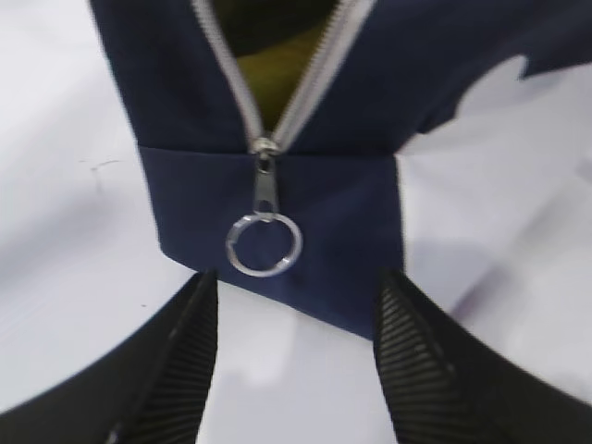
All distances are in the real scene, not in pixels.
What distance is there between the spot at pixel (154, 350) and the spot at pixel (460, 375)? 5.1 centimetres
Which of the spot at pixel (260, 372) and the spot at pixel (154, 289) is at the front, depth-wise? The spot at pixel (260, 372)
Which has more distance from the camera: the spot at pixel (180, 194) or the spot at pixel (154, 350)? The spot at pixel (180, 194)
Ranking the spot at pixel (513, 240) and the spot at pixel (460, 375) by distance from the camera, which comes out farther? The spot at pixel (513, 240)
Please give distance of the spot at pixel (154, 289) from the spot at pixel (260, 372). 8.2 centimetres
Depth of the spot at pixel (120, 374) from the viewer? 7.3 centimetres
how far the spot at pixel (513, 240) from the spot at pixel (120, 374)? 24.4 centimetres
